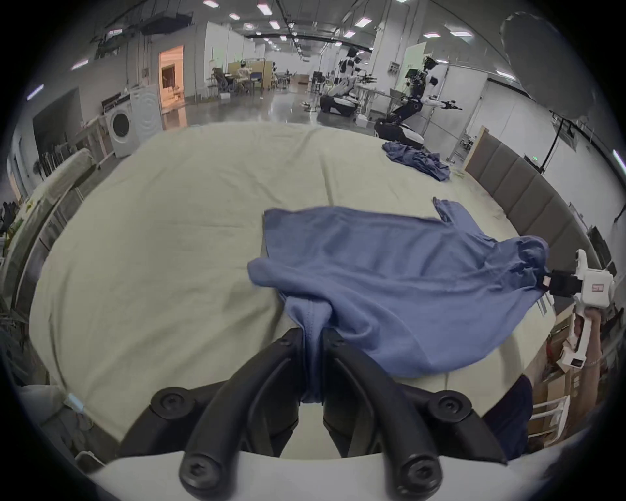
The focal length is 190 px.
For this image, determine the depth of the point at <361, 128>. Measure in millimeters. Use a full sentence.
From where the picture was taken, the point at <361, 128> is about 2730 mm away.
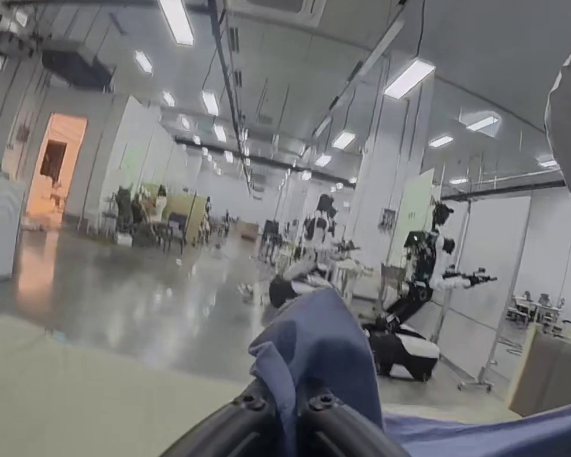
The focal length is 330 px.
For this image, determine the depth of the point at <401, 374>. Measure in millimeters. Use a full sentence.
From where the picture was taken, the point at <401, 374> is about 2496 mm away.
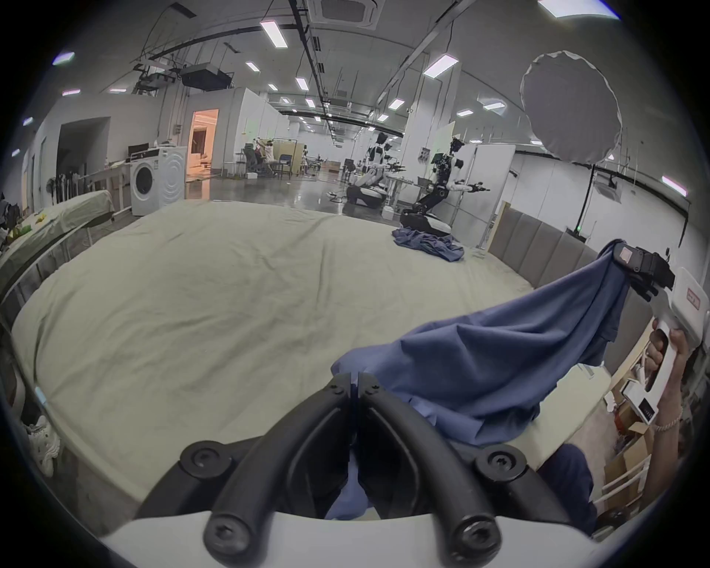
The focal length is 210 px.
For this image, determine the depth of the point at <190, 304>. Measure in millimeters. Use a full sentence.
From where the picture was taken, the point at <190, 304> is about 296 mm away.
